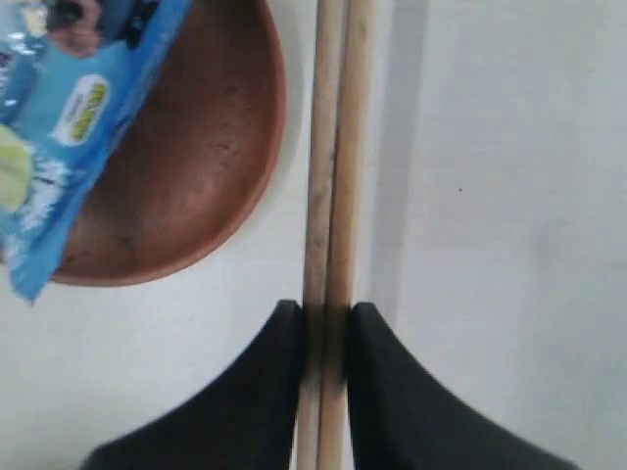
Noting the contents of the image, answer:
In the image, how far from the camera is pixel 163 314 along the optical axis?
21.4 cm

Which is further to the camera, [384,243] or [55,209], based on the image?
[384,243]

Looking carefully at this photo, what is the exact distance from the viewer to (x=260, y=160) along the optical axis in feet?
0.613

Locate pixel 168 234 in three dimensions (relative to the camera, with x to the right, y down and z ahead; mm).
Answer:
(-58, 8, 197)

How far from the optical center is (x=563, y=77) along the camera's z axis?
0.197m

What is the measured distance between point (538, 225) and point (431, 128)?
2.52 inches

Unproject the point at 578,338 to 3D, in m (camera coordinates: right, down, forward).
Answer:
(0.121, 0.056, 0.222)

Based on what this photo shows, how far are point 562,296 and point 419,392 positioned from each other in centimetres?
16.9

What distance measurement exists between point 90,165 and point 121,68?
0.031 meters

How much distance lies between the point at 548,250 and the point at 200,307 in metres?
0.155

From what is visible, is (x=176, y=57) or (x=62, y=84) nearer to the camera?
(x=62, y=84)

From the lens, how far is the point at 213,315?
0.704 feet

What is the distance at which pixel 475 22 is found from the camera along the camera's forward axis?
192mm

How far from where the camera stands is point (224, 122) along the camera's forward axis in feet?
0.622

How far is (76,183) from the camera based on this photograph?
5.70 inches

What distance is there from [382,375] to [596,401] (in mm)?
199

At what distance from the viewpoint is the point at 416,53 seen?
0.633 feet

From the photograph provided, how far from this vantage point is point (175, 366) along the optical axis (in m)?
0.219

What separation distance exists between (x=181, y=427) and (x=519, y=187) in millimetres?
182

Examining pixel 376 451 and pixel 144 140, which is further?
pixel 144 140

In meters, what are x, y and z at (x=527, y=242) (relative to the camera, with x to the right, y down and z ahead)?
(0.094, 0.012, 0.212)

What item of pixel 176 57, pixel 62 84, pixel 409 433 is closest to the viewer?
pixel 409 433

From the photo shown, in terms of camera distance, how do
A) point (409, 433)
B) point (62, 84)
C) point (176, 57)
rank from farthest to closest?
point (176, 57), point (62, 84), point (409, 433)
